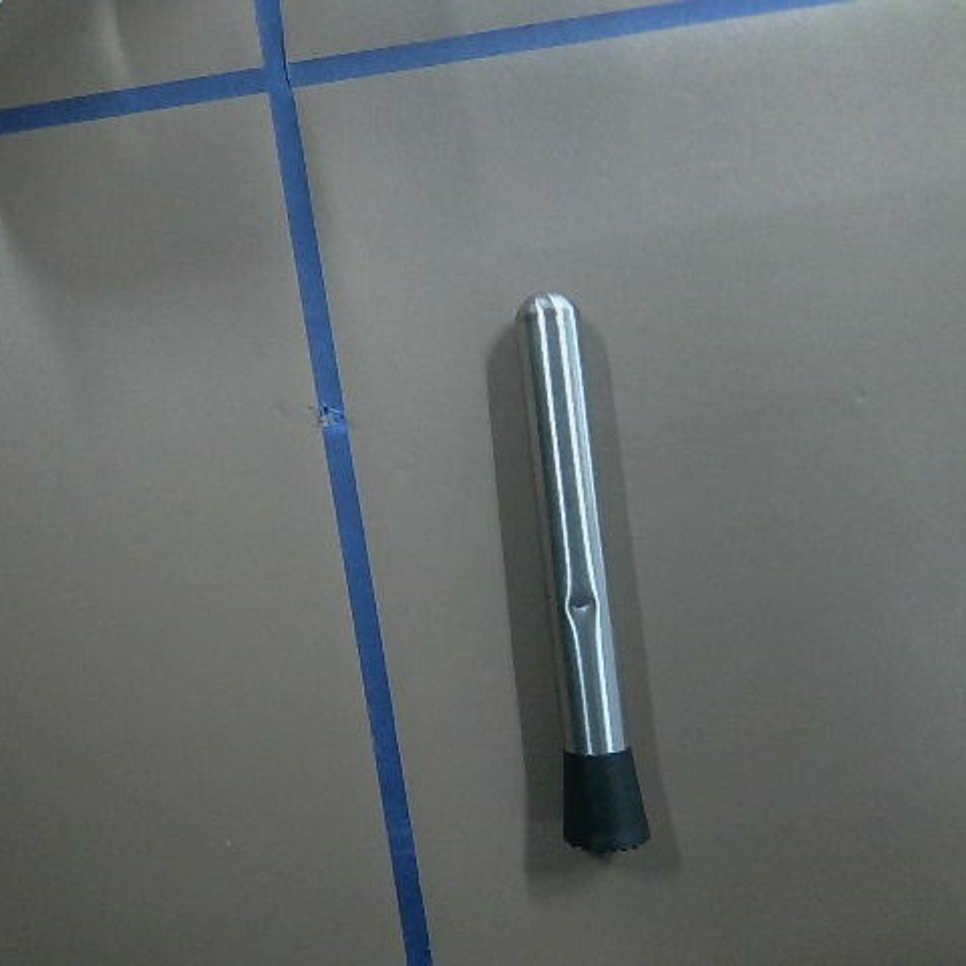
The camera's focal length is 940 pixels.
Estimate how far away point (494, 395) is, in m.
0.37
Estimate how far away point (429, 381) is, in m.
0.37
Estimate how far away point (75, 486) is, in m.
0.36
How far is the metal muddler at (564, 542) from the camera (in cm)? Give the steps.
Physical span: about 20.6 cm
Opposite edges: (530, 298), (609, 852)
Span in pixels = sqrt((609 - 530)^2 + (852 - 298)^2) = 560 px
Depth = focal length * physical span / span in pixels = 940 * 20.6 / 560 = 34.6 cm
